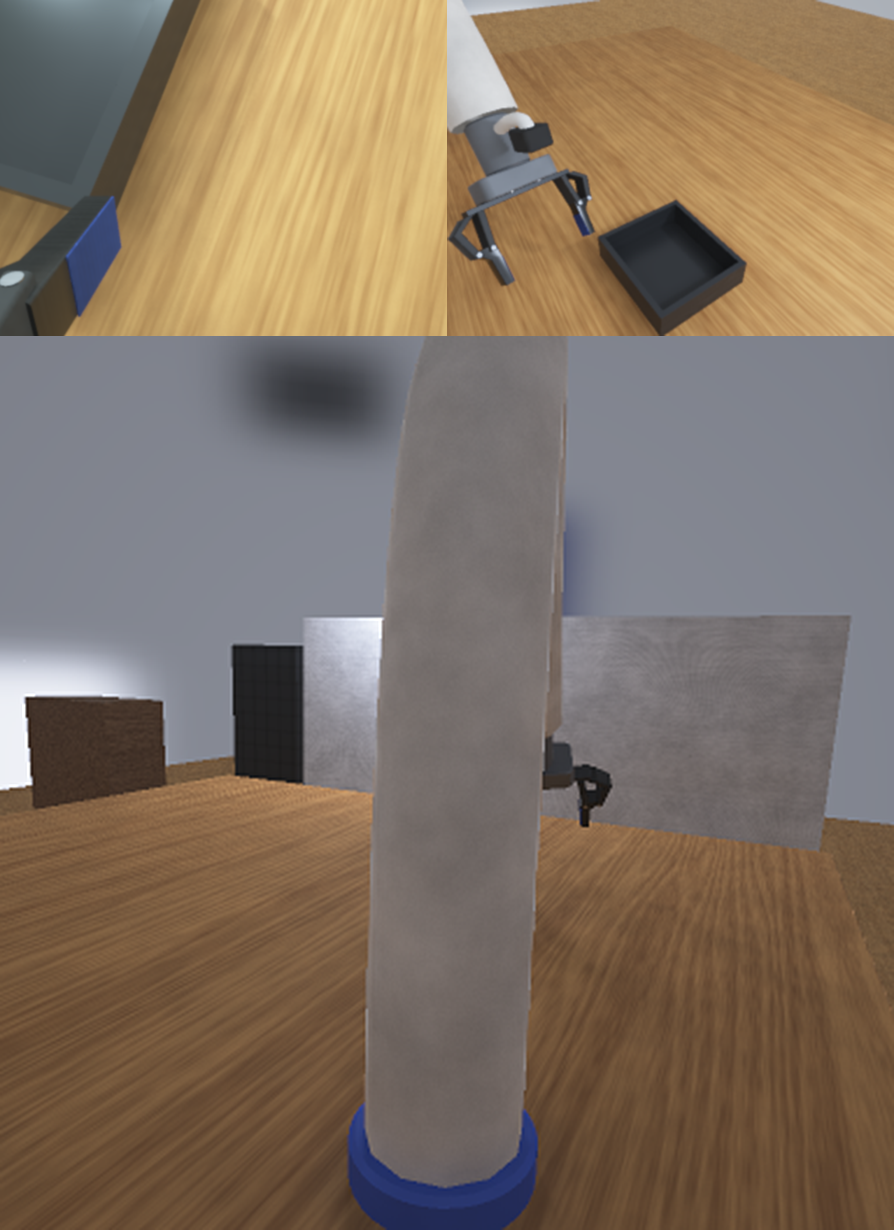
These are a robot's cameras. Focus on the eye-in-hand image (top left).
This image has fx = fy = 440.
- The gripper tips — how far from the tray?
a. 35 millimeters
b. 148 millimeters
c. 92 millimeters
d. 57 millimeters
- b.
